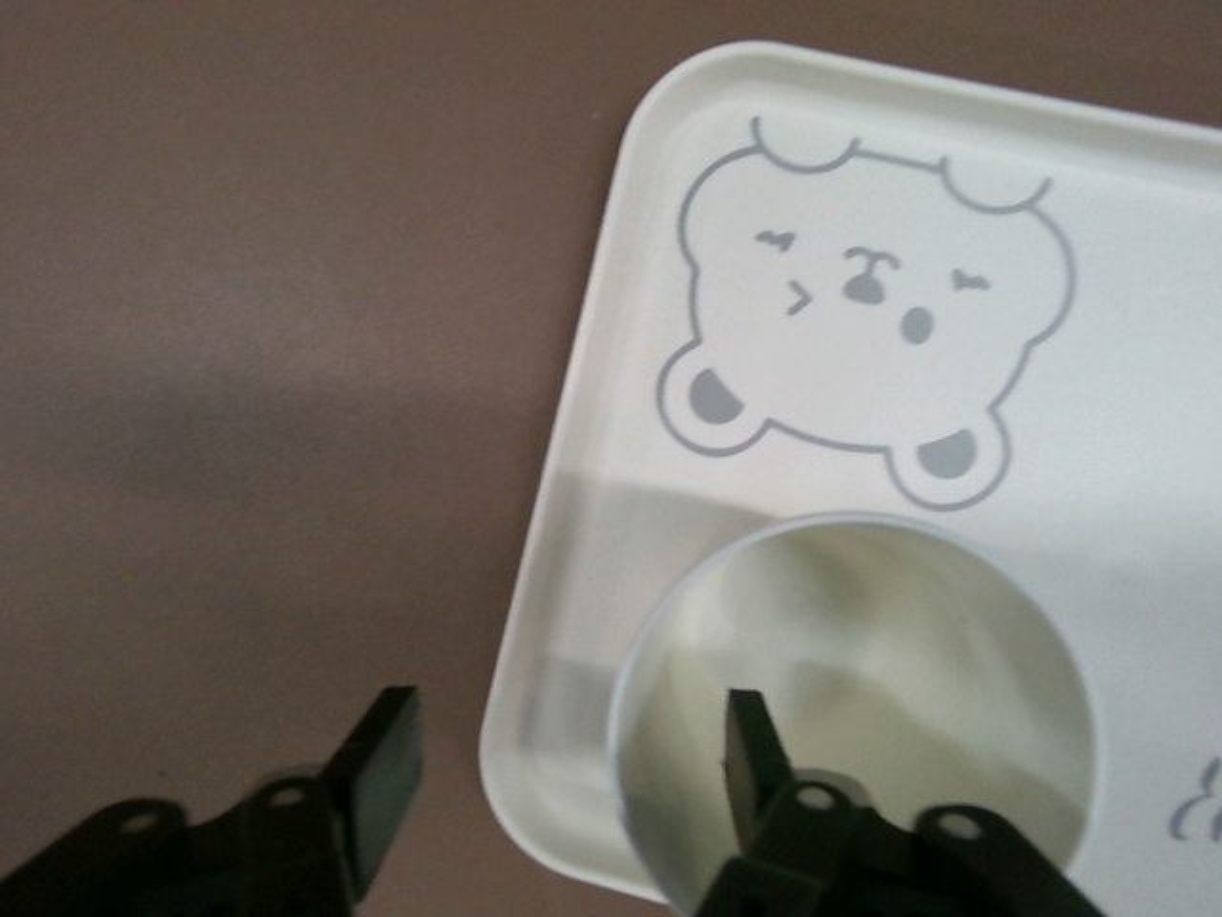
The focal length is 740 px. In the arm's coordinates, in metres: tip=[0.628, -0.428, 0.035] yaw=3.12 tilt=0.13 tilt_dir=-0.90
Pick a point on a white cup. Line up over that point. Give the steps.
White cup: pixel (858, 707)
Going straight down, the gripper lands at: (590, 696)
Error right in the picture ≈ 0.071 m
Error up in the picture ≈ 0.000 m
Picture right, in the arm's axes = (cos(yaw), sin(yaw)) = (cos(3.12), sin(3.12)) = (-1.000, 0.022)
Picture up, in the arm's axes = (-sin(yaw), cos(yaw)) = (-0.022, -1.000)
Move = error right × picture right + error up × picture up = 0.071 × (-1.000, 0.022) + 0.000 × (-0.022, -1.000) = (-0.071, 0.002) m
Target = tip + move = (0.628, -0.428) + (-0.071, 0.002) = (0.557, -0.426) m
Distance to move = √((-0.071)² + 0.002²) = 0.071 m
Lined up already (within 0.02 m)? 0.071 ≥ 0.02, so no
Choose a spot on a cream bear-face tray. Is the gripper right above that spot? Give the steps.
Cream bear-face tray: pixel (1129, 247)
Going straight down, the gripper lands at: (590, 696)
Error right in the picture ≈ 0.142 m
Error up in the picture ≈ 0.117 m
Picture right, in the arm's axes = (cos(yaw), sin(yaw)) = (cos(3.12), sin(3.12)) = (-1.000, 0.022)
Picture up, in the arm's axes = (-sin(yaw), cos(yaw)) = (-0.022, -1.000)
Move = error right × picture right + error up × picture up = 0.142 × (-1.000, 0.022) + 0.117 × (-0.022, -1.000) = (-0.145, -0.114) m
Target = tip + move = (0.628, -0.428) + (-0.145, -0.114) = (0.483, -0.542) m
Distance to move = √((-0.145)² + (-0.114)²) = 0.184 m
Lined up (within 0.02 m)? 0.184 ≥ 0.02, so no
